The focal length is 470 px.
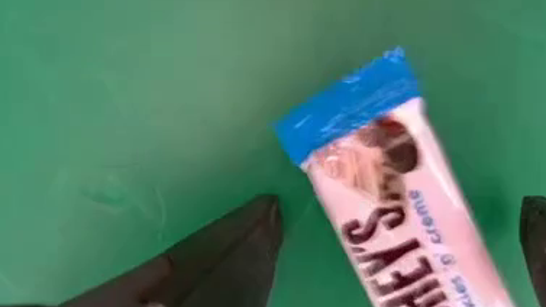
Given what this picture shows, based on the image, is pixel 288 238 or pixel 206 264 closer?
pixel 206 264

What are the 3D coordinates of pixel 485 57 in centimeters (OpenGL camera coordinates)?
(5.0, 2.3, -10.4)

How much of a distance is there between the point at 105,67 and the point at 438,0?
0.250ft

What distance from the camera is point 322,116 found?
0.095 m

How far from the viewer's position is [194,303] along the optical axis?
2.68 inches

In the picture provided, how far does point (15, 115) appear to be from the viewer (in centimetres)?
10.8

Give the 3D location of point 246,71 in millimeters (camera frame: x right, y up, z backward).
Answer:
(-5, 18, -105)

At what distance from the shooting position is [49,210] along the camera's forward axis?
10.9cm

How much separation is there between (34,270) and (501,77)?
0.114m

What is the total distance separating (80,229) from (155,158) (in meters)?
0.022

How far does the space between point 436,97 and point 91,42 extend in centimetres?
7.7

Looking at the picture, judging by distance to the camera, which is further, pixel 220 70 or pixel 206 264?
pixel 220 70

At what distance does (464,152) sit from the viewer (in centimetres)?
10.4

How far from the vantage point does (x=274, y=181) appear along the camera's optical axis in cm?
10.8

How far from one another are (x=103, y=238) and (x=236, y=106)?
4.1 centimetres

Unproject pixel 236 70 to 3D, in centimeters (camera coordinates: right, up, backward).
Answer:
(-0.8, 1.8, -10.5)

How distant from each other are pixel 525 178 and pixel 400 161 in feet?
0.120

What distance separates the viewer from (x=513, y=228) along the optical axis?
105 millimetres

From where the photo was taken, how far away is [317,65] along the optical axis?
4.15 inches

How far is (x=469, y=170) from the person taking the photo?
10.5cm

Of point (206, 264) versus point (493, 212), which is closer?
point (206, 264)
